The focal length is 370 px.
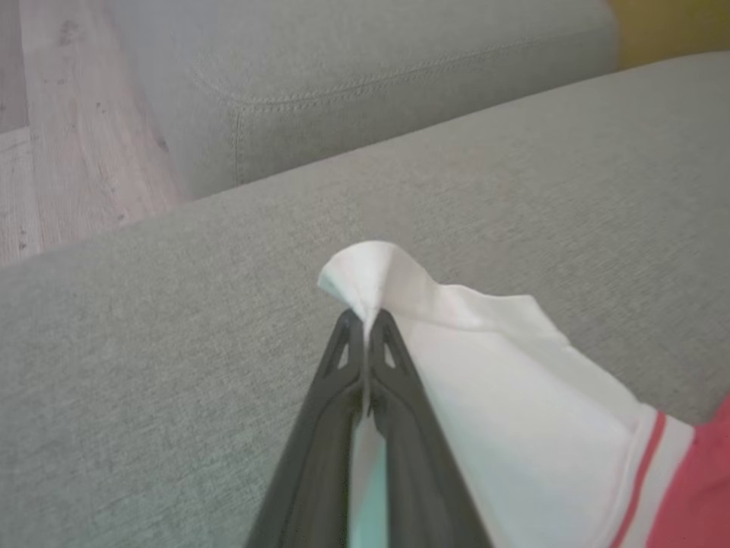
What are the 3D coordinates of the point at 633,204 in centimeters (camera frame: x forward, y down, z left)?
(20.4, -3.9, -14.9)

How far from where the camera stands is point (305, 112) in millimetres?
322

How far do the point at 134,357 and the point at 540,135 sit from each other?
0.265 meters

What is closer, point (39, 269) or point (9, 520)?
point (9, 520)

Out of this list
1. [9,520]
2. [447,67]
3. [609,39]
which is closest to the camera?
[9,520]

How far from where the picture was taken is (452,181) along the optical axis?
216 millimetres

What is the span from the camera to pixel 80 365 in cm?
14.3

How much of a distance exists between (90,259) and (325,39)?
0.271m

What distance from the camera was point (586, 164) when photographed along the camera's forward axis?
22.7 cm

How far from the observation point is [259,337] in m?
0.151

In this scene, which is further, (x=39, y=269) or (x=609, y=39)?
(x=609, y=39)

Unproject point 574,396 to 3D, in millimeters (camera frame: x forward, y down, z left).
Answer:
(130, 44, -75)

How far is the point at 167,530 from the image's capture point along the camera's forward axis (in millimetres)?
111

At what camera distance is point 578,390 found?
0.133 metres

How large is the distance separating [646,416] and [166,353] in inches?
7.30

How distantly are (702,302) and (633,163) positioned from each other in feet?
0.336

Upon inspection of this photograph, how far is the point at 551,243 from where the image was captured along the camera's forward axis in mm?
184

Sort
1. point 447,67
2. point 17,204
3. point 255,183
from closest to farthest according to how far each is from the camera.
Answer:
point 255,183, point 447,67, point 17,204

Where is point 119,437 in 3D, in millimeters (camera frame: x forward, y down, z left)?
(127, 58, 87)

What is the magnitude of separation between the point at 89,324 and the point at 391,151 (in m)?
0.189

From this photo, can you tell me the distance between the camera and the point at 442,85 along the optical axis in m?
0.367

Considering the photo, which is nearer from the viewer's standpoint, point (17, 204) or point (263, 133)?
point (263, 133)

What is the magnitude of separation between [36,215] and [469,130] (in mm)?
765
